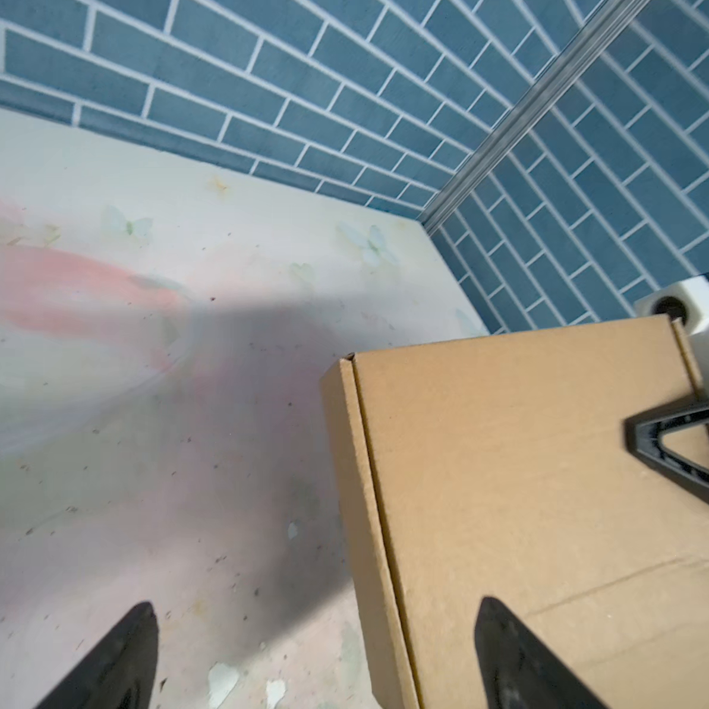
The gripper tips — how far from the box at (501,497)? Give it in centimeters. 12.3 cm
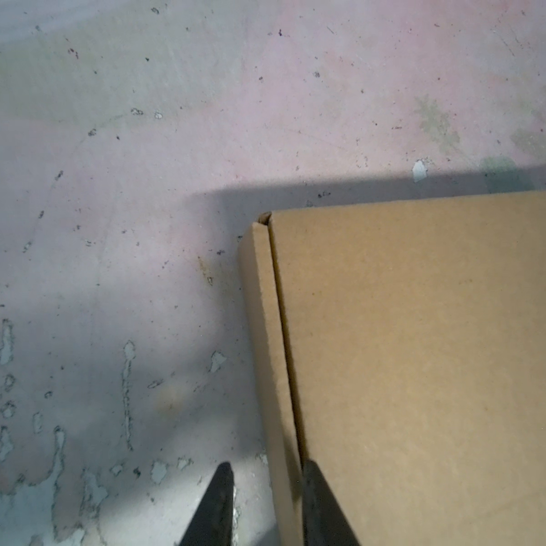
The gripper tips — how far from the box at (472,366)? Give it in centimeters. 9.2 cm
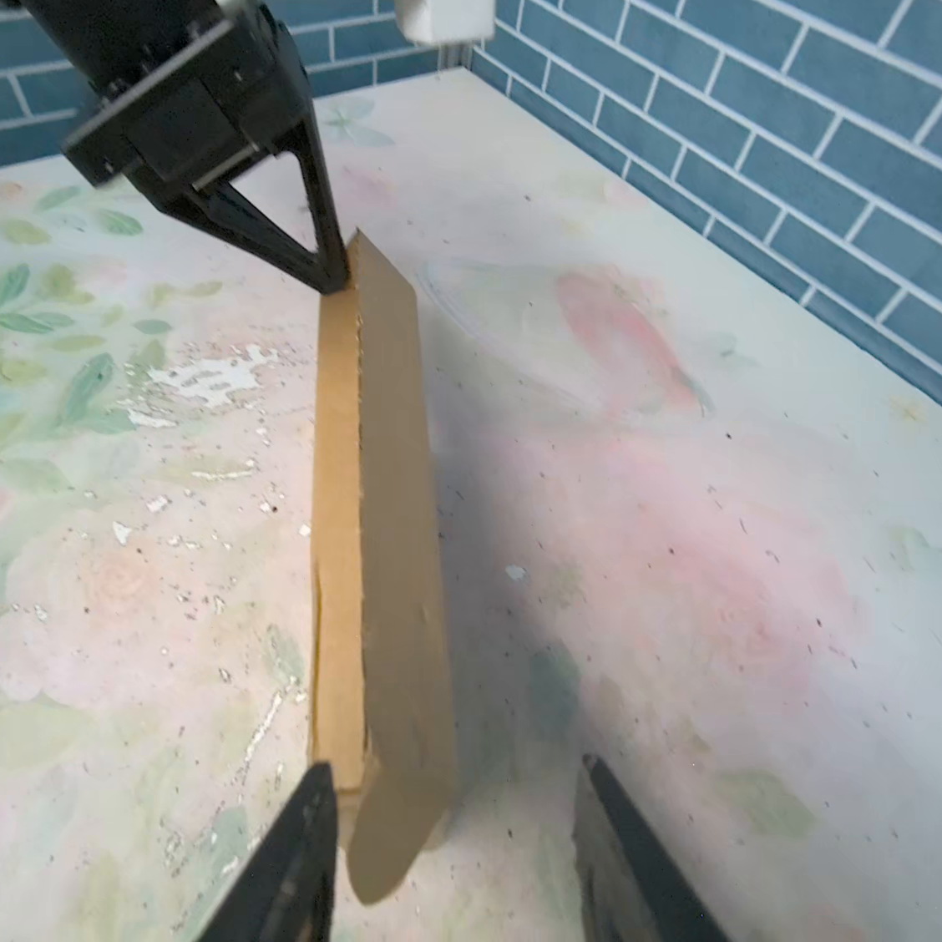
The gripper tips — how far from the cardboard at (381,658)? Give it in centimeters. 6.7 cm
